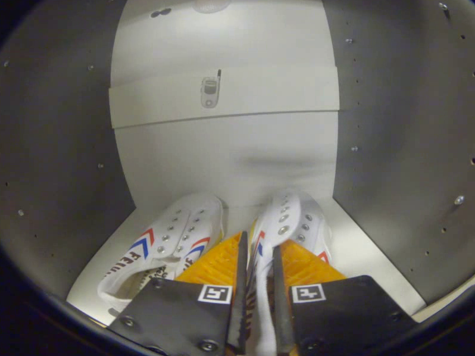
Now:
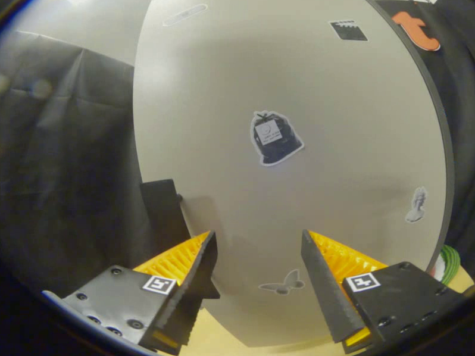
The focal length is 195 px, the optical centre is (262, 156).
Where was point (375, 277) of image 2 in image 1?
on the gripper
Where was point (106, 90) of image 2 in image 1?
out of view
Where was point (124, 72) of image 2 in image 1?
out of view
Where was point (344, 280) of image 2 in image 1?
on the gripper
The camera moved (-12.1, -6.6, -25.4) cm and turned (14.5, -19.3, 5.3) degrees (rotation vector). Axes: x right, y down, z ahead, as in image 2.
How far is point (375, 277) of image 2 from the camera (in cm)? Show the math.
Same point in image 1: it moves with the camera, so can't triangulate
Estimated depth ~ 6.0 cm
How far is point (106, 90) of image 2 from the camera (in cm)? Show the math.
Same point in image 1: out of view, so can't triangulate
Estimated depth ~ 59.8 cm
